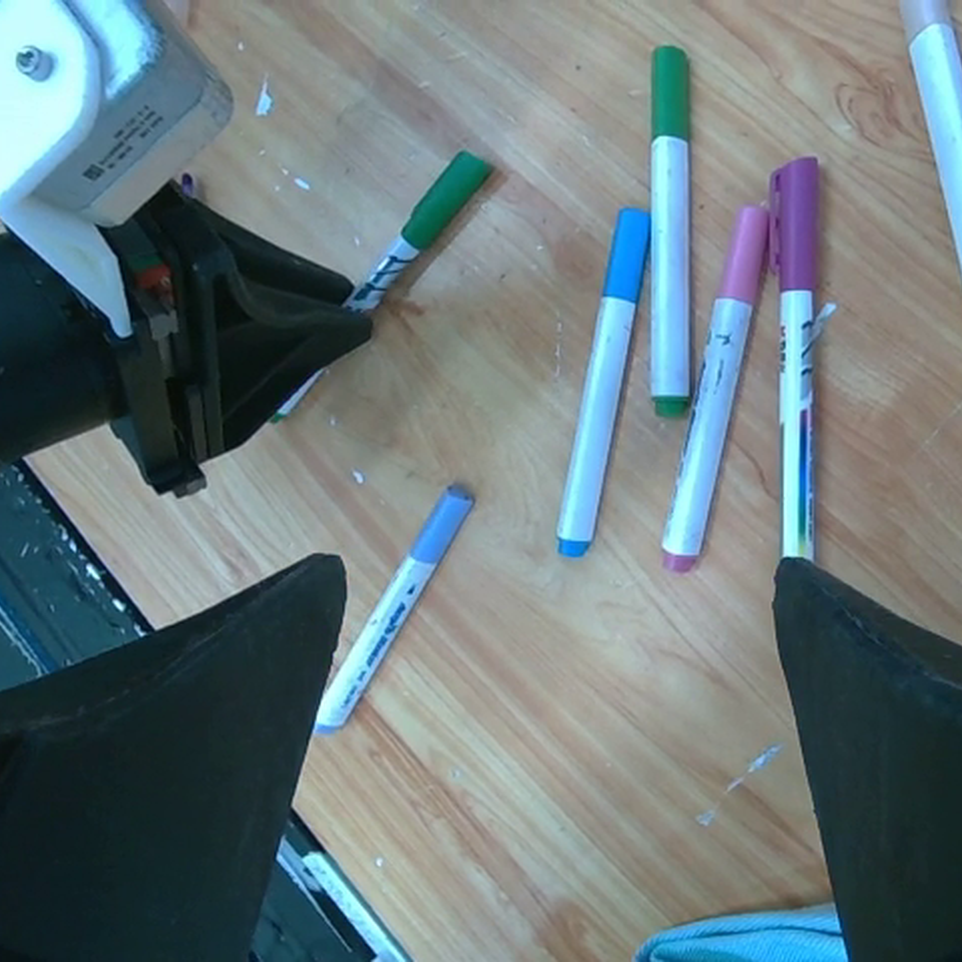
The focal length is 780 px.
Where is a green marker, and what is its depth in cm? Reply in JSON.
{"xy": [668, 155], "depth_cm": 25.8}
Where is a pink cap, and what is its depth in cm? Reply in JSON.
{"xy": [740, 285], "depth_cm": 25.3}
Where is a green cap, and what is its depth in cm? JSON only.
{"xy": [668, 59], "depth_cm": 25.8}
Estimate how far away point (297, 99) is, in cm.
32.5
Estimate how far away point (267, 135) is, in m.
0.33
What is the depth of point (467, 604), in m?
0.31
